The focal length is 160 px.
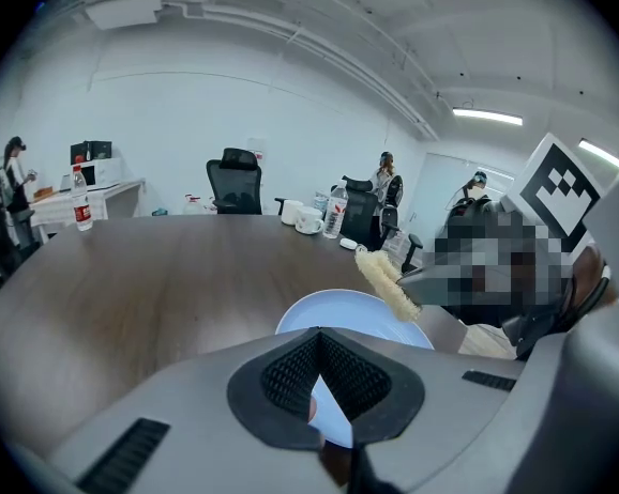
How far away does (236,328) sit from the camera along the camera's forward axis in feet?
0.727

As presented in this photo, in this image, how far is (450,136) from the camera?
10.794 feet

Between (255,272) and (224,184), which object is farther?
(224,184)

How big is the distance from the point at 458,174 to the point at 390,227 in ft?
13.882

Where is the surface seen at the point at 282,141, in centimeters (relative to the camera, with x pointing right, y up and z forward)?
(-47.2, 177.5, 245.7)

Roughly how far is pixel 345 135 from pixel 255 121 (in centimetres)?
177.6

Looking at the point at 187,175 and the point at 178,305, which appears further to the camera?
the point at 187,175

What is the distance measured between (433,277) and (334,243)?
20.10 inches

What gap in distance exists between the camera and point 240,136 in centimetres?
214.6

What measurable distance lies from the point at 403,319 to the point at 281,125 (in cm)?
311.0

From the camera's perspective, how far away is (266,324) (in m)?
0.242

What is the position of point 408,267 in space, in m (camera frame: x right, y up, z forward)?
(0.858, -0.179, 1.258)

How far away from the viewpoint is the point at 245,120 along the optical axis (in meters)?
2.083

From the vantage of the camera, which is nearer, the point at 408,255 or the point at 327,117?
the point at 408,255

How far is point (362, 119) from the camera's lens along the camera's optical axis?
9.658 ft

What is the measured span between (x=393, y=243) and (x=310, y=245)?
3.309 m

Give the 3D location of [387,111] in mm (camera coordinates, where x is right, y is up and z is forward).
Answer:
(1889, 3427, 3129)

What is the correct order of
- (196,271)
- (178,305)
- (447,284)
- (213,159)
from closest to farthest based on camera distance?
(447,284) → (178,305) → (196,271) → (213,159)

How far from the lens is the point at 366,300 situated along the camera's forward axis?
302mm

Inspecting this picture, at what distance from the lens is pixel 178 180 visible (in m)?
1.957

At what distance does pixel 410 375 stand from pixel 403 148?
208.92 inches

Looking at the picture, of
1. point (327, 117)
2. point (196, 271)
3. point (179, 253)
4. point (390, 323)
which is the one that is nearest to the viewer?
point (390, 323)

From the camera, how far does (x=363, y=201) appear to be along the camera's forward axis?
5.979 ft
